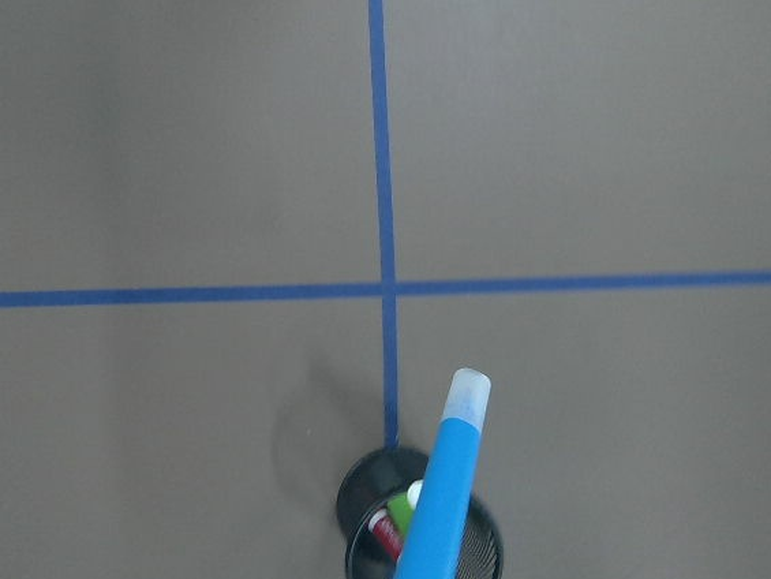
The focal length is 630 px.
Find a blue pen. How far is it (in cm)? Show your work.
Location: (440, 523)
Edge pixels: (419, 498), (467, 513)
Apparent size = √((467 − 419)² + (513 − 498)²) = 50 px
True size ≈ 1.5 cm
Distance = focal length × true size ÷ apparent size = 630 × 1.5 ÷ 50 = 18.9 cm
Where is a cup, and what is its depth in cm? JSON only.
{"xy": [475, 556], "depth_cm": 37.8}
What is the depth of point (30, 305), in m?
0.421
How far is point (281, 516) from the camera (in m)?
0.441
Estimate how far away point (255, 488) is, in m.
0.439
